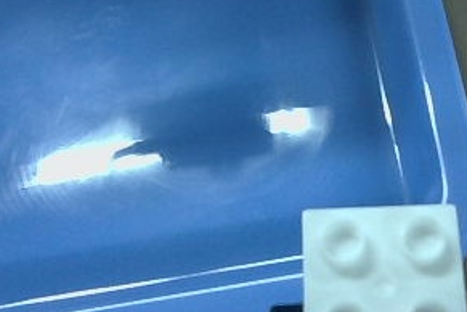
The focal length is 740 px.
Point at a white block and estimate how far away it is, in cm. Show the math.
Pixel: (384, 275)
Edge pixels: (305, 295), (462, 284)
Span in pixels = √((462 − 305)² + (295 − 284)²) = 157 px
Real span ≈ 3.0 cm
Distance = focal length × real span / span in pixels = 740 × 3.0 / 157 = 14.1 cm
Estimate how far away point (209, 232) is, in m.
0.27
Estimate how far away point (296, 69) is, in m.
0.29
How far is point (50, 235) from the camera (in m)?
0.27
